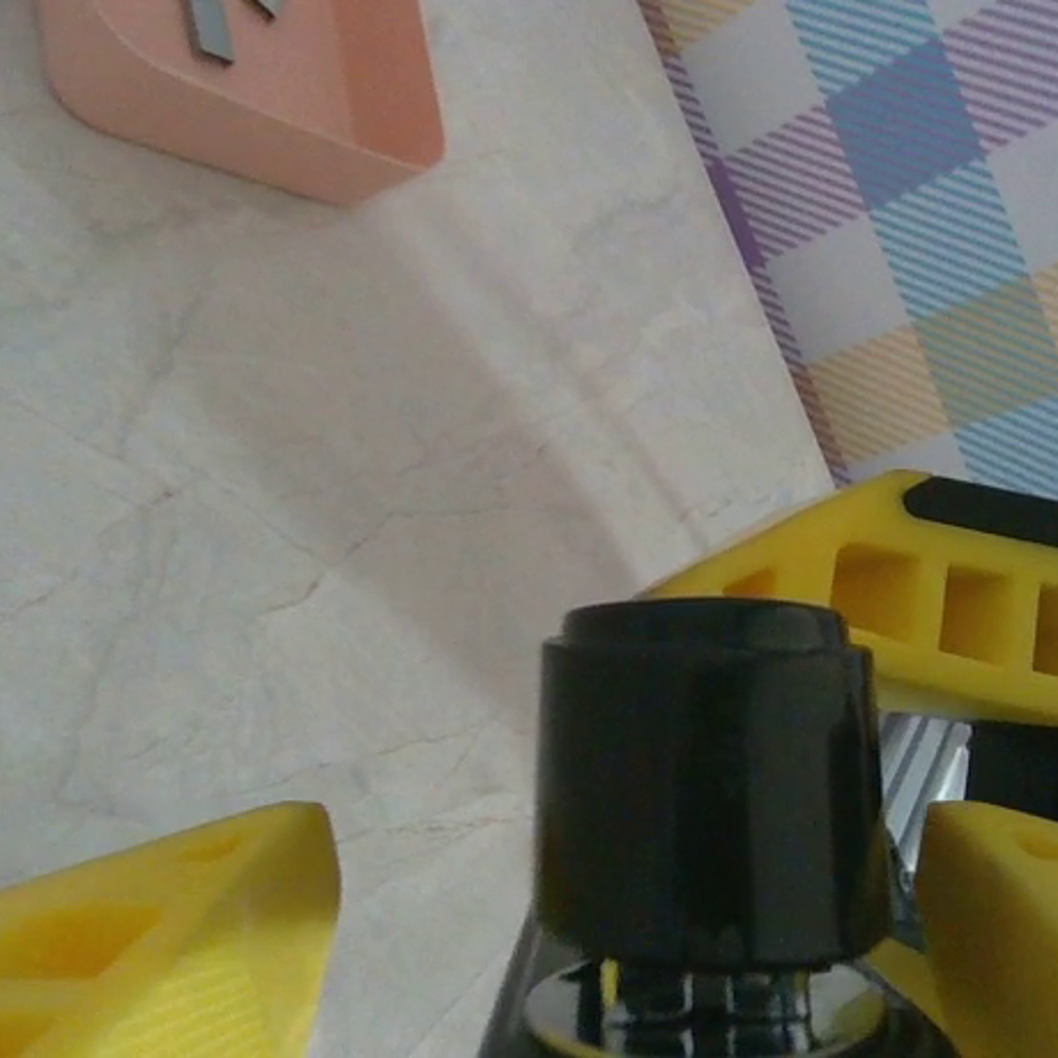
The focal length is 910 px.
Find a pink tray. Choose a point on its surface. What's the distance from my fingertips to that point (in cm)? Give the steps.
Where the fingertips would meet: at (627, 850), depth ≈ 9.3 cm
Pink tray: at (364, 116), depth ≈ 36.1 cm
Forward = object depth − fingertip depth = 36.1 − 9.3 = 26.8 cm
Right of the fingertips ≈ -10.3 cm
Down from the fingertips ≈ -19.3 cm
Straight-line distance = √(forward² + right² + down²) = √(26.8² + (-10.3)² + (-19.3)²) = 34.6 cm
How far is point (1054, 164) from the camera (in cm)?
60.4
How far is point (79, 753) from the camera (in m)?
0.228
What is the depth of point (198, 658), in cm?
25.9
